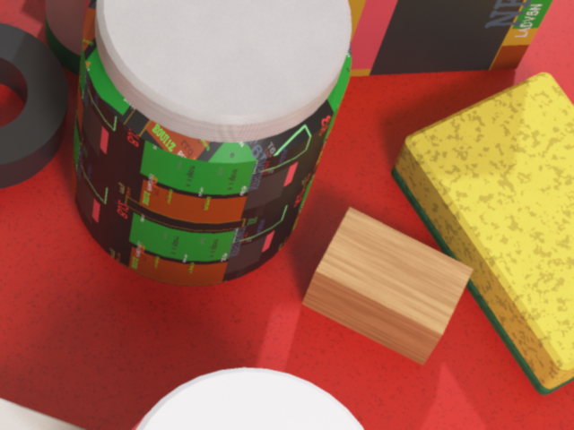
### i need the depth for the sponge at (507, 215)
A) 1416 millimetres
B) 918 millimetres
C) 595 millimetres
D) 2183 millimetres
C) 595 millimetres

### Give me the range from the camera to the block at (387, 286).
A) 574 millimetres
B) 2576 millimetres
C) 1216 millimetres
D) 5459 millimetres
A) 574 millimetres

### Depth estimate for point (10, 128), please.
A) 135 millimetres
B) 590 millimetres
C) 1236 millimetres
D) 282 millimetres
B) 590 millimetres

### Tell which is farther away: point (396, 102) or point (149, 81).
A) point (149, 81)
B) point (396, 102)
B) point (396, 102)

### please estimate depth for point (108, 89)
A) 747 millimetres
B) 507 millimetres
B) 507 millimetres

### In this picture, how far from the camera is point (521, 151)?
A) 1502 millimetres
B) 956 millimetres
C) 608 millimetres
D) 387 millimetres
C) 608 millimetres

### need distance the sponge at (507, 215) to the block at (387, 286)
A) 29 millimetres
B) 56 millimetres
B) 56 millimetres

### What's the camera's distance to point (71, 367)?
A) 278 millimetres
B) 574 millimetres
B) 574 millimetres

